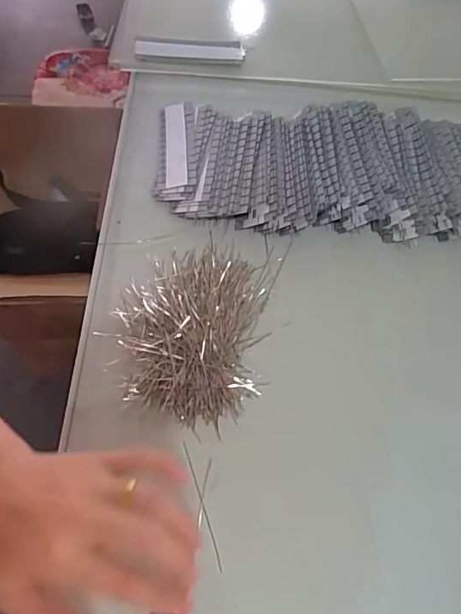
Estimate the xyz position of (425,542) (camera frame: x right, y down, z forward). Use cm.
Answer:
(14.5, 17.4, 35.6)

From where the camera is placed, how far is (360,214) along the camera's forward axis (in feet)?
1.520

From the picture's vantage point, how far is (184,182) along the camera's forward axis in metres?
0.481

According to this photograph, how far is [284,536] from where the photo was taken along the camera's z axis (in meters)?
0.374

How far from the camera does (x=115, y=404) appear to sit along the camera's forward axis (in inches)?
14.73

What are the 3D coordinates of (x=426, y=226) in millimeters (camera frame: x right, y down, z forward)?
(194, -79, 461)

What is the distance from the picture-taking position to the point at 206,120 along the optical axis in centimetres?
52.0

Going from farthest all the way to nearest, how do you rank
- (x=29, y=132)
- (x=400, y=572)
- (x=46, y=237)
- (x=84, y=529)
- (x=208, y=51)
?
(x=29, y=132)
(x=46, y=237)
(x=208, y=51)
(x=400, y=572)
(x=84, y=529)

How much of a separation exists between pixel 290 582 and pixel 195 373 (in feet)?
0.551

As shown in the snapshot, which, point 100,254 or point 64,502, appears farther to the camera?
point 100,254

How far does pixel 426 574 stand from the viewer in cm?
34.6

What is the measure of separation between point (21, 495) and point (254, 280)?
0.791 ft

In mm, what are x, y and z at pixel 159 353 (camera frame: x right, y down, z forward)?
(-55, 36, 390)

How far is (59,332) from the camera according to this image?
96.3cm

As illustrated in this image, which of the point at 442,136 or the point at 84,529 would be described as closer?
the point at 84,529

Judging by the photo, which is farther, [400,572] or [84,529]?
[400,572]

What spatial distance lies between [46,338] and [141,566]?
75.7 cm

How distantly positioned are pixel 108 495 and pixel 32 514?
0.136 feet

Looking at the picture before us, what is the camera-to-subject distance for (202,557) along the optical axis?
366 mm

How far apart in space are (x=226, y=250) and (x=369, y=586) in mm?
293

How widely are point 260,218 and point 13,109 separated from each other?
56.1cm

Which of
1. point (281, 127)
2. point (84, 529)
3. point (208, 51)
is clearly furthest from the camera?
point (208, 51)

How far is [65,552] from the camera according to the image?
0.280m
